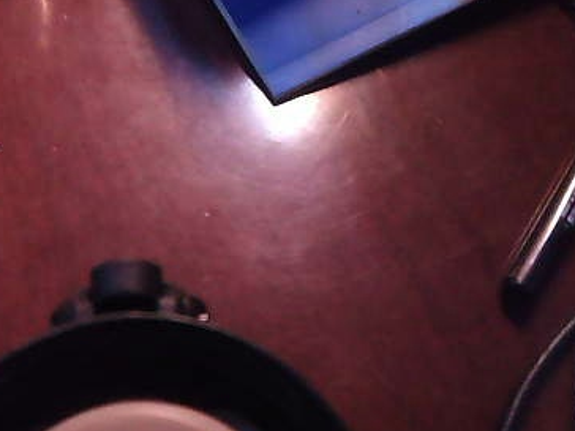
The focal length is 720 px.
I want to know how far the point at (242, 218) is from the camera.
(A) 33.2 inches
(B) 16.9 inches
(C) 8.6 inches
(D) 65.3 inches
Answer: C
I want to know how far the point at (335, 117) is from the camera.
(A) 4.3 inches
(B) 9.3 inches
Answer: B
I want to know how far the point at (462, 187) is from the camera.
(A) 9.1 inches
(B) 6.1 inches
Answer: A
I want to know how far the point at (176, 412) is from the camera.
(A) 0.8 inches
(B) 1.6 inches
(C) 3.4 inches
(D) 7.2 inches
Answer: C
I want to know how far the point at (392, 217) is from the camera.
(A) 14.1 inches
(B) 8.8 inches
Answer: B
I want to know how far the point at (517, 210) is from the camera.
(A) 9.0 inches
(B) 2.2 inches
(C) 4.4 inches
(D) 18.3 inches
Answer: A
